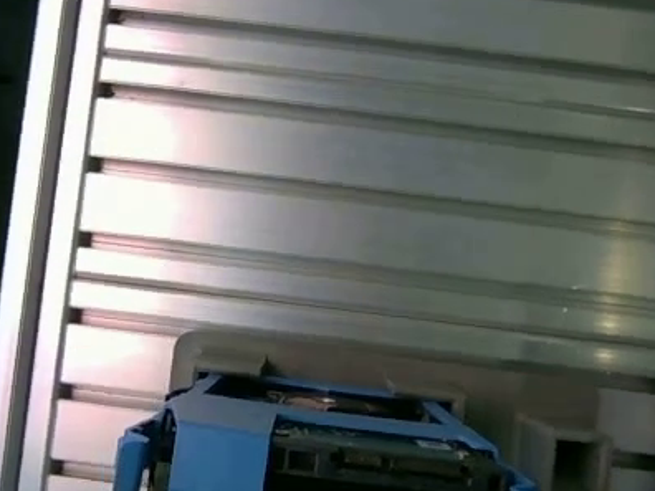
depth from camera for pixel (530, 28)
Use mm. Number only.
350
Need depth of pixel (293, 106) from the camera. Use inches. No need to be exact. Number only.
14
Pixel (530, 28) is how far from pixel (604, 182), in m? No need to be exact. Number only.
0.09
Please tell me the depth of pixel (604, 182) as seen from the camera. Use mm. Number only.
347
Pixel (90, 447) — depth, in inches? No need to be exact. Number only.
13
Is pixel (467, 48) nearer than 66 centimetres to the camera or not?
yes
